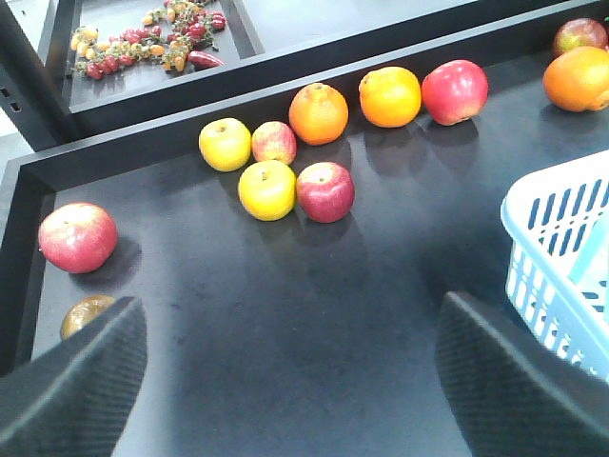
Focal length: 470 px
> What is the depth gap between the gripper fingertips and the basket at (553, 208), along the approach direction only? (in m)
0.33 m
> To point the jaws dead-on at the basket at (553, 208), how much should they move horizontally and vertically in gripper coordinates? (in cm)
26 cm right, then 10 cm down
